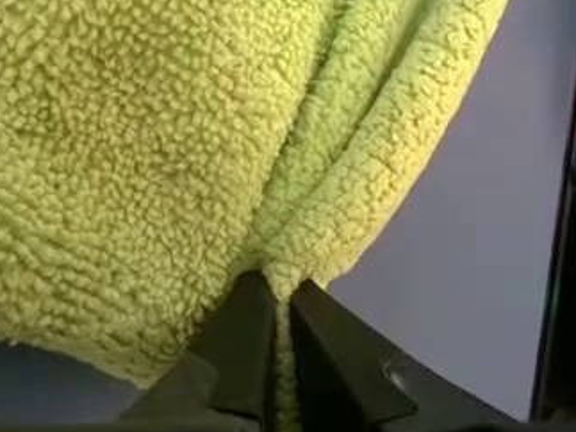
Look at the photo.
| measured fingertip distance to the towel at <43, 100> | 6 cm. |
